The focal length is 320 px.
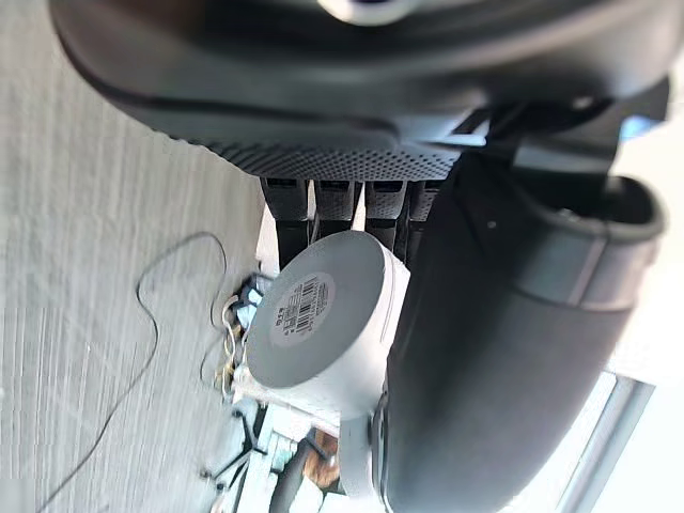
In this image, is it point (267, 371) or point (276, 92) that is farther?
point (267, 371)

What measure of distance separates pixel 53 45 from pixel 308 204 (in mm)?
880

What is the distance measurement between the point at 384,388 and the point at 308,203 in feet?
0.278

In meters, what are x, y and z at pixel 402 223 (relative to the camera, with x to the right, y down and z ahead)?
(0.021, -0.023, 0.151)

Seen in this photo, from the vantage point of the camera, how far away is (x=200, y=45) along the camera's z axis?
42mm

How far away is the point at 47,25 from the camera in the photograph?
601 mm

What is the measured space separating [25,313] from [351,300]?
38.87 inches

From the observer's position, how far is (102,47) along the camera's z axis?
4.4 centimetres

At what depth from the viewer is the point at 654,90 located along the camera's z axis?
43mm

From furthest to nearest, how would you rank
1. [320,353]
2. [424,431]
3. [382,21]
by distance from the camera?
[320,353], [424,431], [382,21]

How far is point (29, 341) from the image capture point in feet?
2.439

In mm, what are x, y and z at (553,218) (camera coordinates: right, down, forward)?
(26, -7, 42)

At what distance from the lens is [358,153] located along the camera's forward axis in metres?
0.083

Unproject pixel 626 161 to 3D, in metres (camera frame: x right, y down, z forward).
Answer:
(0.920, -0.376, 1.084)

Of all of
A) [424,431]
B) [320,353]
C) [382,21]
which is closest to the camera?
[382,21]

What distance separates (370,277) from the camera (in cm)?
10.8

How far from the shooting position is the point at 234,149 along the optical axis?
8.0cm

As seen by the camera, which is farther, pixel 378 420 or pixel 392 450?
pixel 378 420

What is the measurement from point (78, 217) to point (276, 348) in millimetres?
944

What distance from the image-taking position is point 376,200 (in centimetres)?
13.6

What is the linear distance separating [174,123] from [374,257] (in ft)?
0.234

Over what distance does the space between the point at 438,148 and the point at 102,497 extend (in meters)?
1.610

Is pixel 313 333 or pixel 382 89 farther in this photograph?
pixel 313 333
